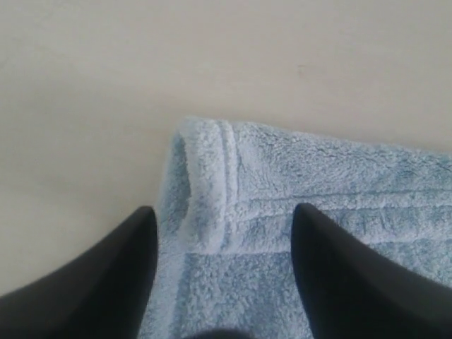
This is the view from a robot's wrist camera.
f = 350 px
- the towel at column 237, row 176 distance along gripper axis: 4.2 cm
